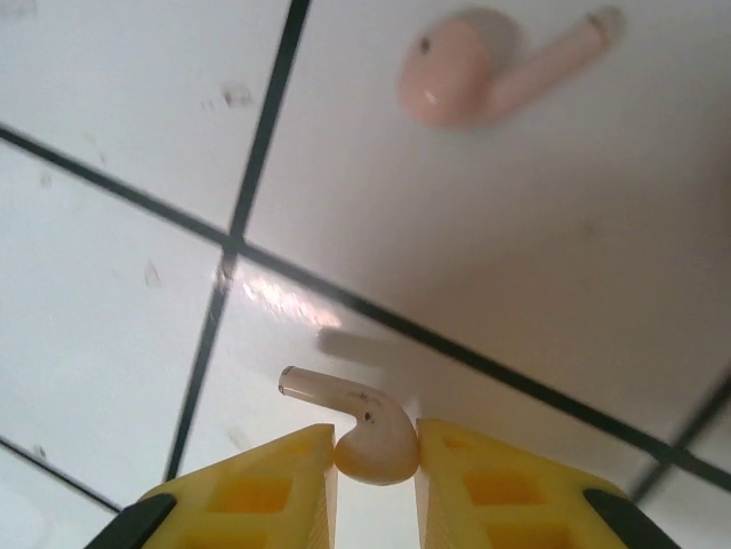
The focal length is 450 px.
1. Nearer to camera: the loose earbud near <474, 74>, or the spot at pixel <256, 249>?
The loose earbud near <474, 74>.
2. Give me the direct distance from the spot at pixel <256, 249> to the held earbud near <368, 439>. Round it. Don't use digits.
Five centimetres.
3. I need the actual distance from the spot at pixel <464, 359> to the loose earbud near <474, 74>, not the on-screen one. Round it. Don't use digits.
Five centimetres.
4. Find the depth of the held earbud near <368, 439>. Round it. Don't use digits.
Nine centimetres.
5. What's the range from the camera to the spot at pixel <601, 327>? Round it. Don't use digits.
Eight centimetres.
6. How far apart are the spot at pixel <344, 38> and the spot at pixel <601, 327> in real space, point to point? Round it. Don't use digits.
Seven centimetres.
